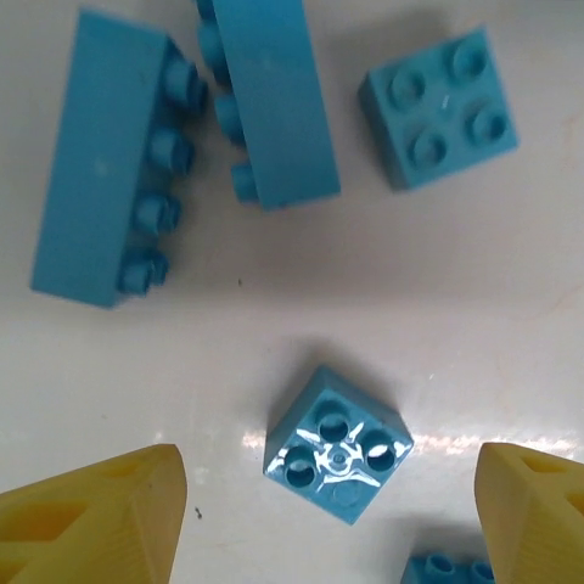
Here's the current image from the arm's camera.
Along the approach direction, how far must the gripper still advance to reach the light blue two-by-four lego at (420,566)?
3.5 cm

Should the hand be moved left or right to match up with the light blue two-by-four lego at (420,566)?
right

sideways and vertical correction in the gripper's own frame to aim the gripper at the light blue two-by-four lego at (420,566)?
right: 3.1 cm / down: 8.1 cm

